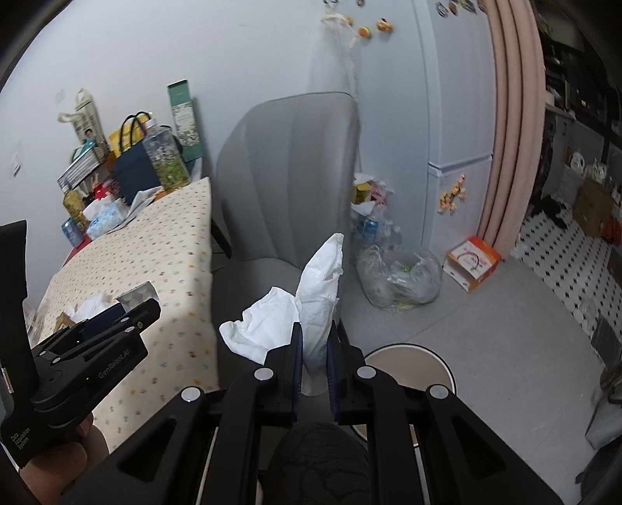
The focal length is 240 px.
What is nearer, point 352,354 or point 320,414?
point 352,354

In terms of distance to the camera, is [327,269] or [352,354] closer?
[352,354]

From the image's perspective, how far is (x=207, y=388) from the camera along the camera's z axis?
0.677 ft

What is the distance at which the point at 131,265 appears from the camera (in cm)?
35.0

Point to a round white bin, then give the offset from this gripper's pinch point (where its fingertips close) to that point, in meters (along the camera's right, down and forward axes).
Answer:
(412,359), offset (0.239, 0.185, 0.368)

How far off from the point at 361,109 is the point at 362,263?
0.704m

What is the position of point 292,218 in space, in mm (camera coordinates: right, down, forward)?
(-45, -122, 599)

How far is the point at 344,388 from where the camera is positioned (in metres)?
0.072

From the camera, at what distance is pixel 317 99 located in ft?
1.372

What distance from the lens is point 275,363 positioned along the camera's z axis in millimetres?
85

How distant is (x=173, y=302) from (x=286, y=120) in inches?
18.76

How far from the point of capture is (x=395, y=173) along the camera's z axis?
3.076 ft

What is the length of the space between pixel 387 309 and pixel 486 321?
485 mm

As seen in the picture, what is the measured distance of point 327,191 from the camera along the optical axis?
38.2 cm

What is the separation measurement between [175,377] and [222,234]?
37.92 inches

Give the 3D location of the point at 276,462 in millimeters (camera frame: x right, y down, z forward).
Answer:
(-53, 305, 274)

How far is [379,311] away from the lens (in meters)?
1.018

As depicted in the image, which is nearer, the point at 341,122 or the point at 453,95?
the point at 341,122

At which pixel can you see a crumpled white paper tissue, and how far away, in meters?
(306, 307), 0.113 meters
